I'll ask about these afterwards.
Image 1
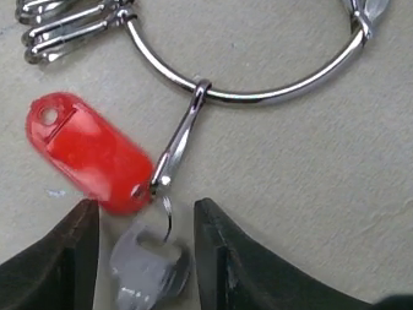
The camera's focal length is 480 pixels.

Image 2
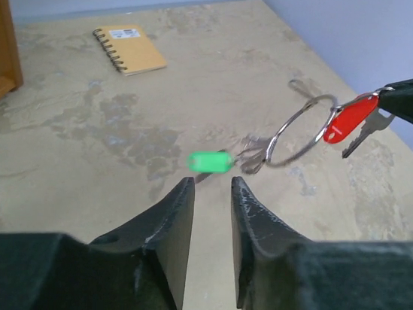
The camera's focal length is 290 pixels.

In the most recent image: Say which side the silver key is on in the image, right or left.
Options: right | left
right
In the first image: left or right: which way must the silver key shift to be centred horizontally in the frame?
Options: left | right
right
